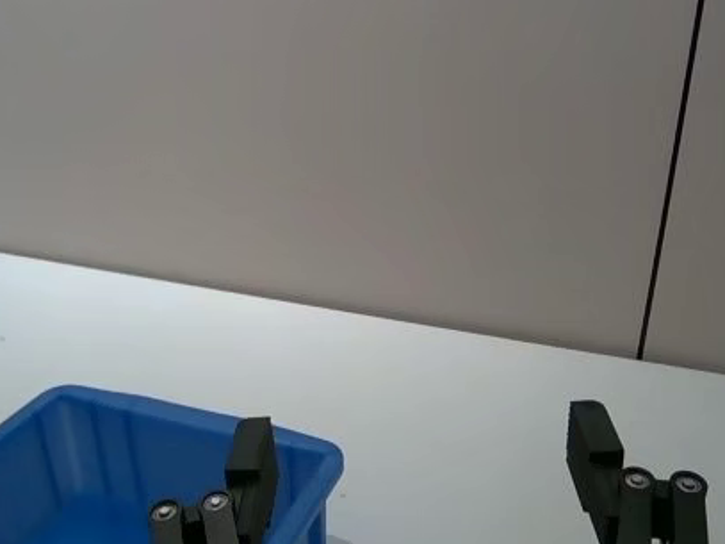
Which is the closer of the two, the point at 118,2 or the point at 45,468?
the point at 45,468

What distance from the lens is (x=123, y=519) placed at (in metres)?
0.403

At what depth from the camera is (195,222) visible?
0.659m

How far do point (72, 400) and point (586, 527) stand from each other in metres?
0.297

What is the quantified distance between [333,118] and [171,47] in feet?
0.500

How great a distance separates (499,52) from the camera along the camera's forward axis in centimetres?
50.8

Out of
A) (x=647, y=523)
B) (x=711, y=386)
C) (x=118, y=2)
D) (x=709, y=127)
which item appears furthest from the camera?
(x=118, y=2)

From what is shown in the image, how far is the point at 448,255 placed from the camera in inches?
23.18

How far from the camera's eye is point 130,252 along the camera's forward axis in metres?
0.699

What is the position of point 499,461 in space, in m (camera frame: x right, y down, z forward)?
(0.088, 0.121, 0.449)

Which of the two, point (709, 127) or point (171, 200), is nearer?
point (709, 127)

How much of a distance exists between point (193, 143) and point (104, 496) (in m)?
0.320

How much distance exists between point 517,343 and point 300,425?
0.203 m

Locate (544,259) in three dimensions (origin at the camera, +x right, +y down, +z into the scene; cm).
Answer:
(14.7, -1.0, 56.0)

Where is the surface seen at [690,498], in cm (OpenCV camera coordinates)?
(6.5, 4.5, 13.6)

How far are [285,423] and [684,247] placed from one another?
32.1cm

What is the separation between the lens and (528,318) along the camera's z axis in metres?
0.586

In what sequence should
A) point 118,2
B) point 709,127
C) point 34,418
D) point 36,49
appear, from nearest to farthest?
1. point 34,418
2. point 709,127
3. point 118,2
4. point 36,49

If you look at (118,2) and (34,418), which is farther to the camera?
(118,2)

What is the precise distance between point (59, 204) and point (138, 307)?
0.503 ft

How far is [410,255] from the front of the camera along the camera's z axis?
601 millimetres

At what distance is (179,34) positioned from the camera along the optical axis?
58.6cm

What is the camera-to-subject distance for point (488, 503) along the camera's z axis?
0.415 m
